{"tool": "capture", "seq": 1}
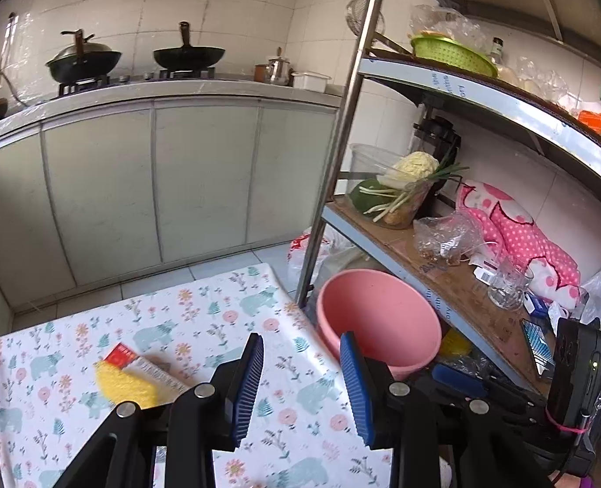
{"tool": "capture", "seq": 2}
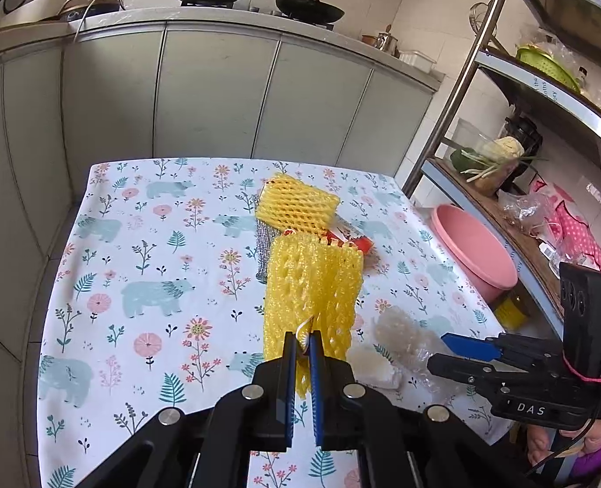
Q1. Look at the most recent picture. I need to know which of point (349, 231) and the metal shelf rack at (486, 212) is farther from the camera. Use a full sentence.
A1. Checking point (349, 231) against the metal shelf rack at (486, 212), the farther from the camera turns out to be the metal shelf rack at (486, 212).

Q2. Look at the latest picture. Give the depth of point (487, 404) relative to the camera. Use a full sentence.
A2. Judging by eye, point (487, 404) is 7.4 inches from the camera.

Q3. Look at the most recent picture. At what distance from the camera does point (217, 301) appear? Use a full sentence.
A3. Judging by eye, point (217, 301) is 8.6 inches from the camera.

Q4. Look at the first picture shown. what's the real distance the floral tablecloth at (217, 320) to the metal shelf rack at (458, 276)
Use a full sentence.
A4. The distance from the floral tablecloth at (217, 320) to the metal shelf rack at (458, 276) is 18.9 inches.

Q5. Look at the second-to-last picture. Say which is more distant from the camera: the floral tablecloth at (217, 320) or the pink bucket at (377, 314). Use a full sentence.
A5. Of the floral tablecloth at (217, 320) and the pink bucket at (377, 314), the camera is farther from the pink bucket.

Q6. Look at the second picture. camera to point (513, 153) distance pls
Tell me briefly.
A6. Point (513, 153) lies at roughly 21.3 inches from the camera.

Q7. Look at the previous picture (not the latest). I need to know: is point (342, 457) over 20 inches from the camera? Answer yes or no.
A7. No

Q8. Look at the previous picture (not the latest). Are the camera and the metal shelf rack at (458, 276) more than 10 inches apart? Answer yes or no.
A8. Yes

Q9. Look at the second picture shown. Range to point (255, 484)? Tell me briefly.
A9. Point (255, 484) appears at a camera distance of 4.5 inches.

